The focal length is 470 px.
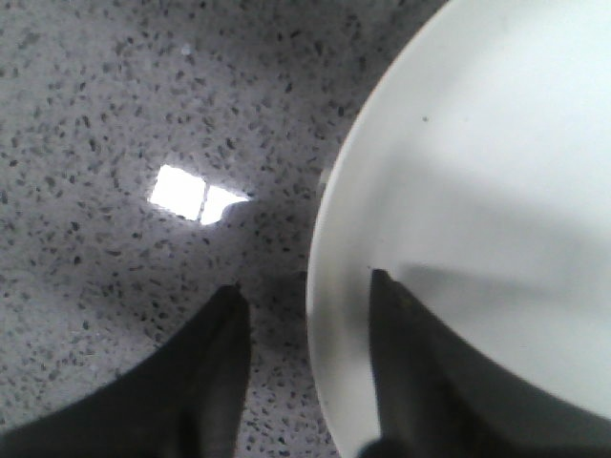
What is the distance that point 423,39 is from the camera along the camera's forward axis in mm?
111

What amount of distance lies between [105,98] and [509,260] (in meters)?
0.12

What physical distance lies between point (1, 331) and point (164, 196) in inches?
2.42

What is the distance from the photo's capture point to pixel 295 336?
132mm

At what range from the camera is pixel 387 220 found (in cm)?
12.3

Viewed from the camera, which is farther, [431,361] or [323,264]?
[323,264]

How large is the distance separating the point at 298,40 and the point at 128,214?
2.53 inches

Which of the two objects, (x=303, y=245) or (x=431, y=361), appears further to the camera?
(x=303, y=245)

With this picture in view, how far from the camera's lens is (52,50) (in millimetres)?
120

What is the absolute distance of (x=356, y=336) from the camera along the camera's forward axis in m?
0.13

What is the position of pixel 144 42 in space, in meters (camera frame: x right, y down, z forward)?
(-0.041, -0.042, 0.120)

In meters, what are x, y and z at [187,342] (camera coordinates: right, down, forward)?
(-0.022, 0.025, 0.089)

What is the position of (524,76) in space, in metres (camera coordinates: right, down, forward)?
(0.054, -0.032, 0.117)

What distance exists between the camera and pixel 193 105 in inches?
4.80

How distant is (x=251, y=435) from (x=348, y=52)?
110 mm

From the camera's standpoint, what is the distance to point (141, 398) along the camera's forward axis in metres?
0.07

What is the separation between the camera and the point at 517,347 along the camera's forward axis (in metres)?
0.13

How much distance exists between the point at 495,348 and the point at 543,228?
0.04 meters

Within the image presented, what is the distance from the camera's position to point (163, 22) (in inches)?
4.68

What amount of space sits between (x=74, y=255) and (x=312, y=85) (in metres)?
0.08

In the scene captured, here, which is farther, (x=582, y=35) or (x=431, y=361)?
(x=582, y=35)
